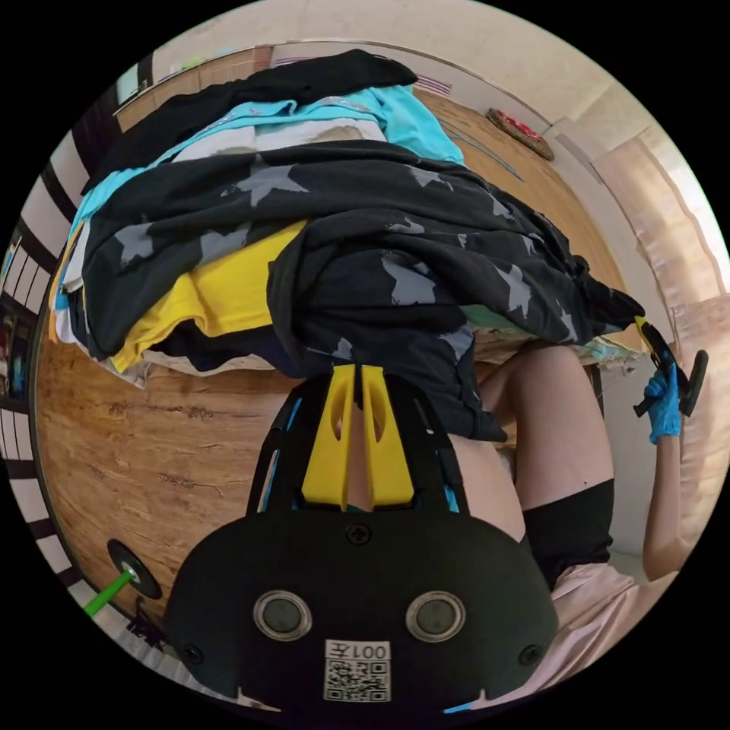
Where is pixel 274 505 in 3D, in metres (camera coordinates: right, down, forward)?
(-0.029, 0.043, 0.055)

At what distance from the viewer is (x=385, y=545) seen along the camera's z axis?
0.044 m

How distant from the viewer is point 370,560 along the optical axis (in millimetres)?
40

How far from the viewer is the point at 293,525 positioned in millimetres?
47

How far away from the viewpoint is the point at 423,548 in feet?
0.139

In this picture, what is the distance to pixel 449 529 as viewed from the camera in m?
0.046

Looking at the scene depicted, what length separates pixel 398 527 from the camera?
48 millimetres

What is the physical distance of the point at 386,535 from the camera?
1.80 inches

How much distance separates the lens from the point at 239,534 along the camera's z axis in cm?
4.2

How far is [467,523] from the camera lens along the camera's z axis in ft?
0.154
